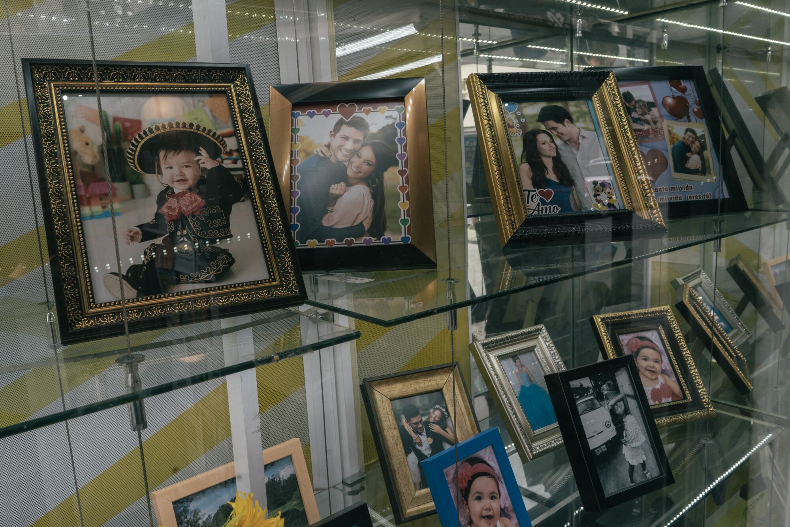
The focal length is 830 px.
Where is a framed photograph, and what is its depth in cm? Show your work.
Position in the image: (173, 201)
Edges: (81, 61), (223, 315)
Apparent size = √((223 - 81)² + (315 - 61)²) = 291 px
Real size ≈ 35.4 cm
Depth = focal length · real size / apparent size = 830 · 35.4 / 291 = 101.0 cm
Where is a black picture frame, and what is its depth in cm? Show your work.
Position in the image: (68, 207)
Edges: (68, 61), (222, 314)
Apparent size = √((222 - 68)² + (314 - 61)²) = 296 px
Real size ≈ 35.8 cm
Depth = focal length · real size / apparent size = 830 · 35.8 / 296 = 100.4 cm
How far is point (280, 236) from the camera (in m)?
1.089
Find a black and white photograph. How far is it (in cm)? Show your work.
Position in the image: (614, 430)
Edges: (597, 374), (632, 483)
Apparent size = √((632 - 597)² + (483 - 374)²) = 114 px
Real size ≈ 19.1 cm
Depth = focal length · real size / apparent size = 830 · 19.1 / 114 = 139.1 cm
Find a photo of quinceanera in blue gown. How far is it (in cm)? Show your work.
Position in the image: (534, 399)
Edges: (516, 357), (545, 426)
Apparent size = √((545 - 516)² + (426 - 357)²) = 75 px
Real size ≈ 12.6 cm
Depth = focal length · real size / apparent size = 830 · 12.6 / 75 = 139.4 cm
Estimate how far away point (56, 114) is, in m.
0.972
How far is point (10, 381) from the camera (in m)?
0.931
